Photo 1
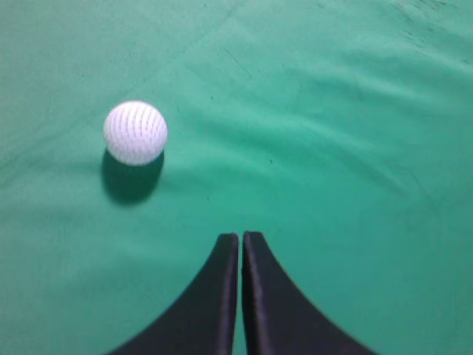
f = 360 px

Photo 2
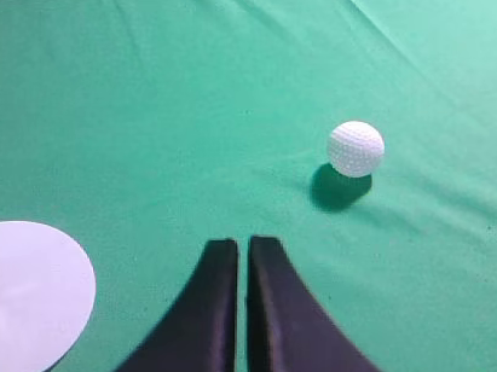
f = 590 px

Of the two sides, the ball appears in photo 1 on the left.
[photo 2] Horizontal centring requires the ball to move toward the left.
